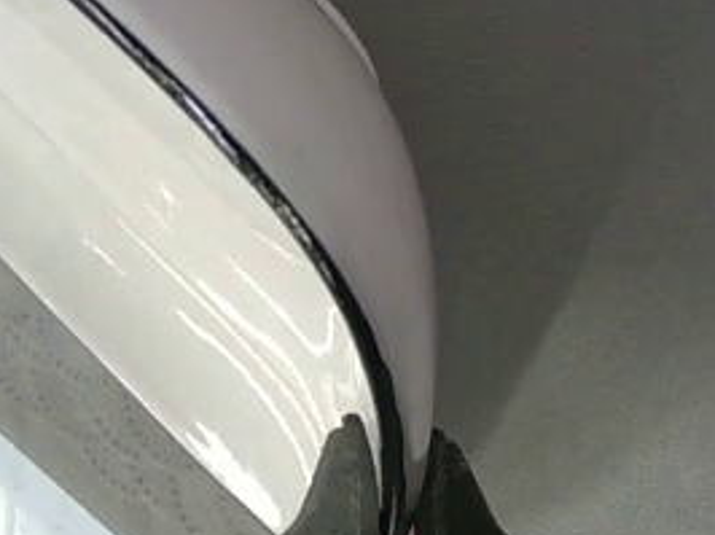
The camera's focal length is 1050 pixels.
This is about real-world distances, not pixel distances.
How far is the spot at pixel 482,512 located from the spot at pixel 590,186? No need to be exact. 0.07m.
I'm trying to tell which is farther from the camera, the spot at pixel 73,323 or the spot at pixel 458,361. The spot at pixel 73,323.
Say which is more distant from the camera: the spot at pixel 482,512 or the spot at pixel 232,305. The spot at pixel 232,305.
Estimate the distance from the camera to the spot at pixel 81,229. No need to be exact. 0.22m.
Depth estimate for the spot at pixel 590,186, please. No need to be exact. 0.16m.
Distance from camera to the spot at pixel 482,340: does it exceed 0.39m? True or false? False.
